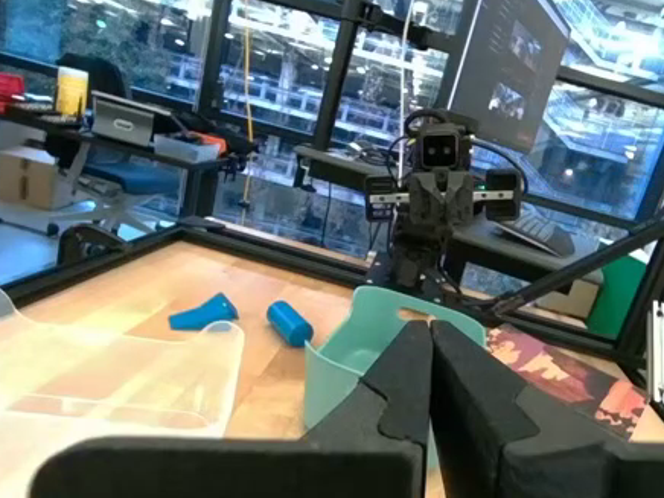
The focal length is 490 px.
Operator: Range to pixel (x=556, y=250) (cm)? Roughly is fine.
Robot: 107 cm
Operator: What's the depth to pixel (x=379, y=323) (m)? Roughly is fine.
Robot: 0.55 m
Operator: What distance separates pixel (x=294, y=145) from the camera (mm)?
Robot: 3595 mm
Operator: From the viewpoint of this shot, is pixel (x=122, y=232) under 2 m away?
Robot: No
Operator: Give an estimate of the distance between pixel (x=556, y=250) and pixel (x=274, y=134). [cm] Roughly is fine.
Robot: 282 cm
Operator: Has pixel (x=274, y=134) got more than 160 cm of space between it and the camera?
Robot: Yes
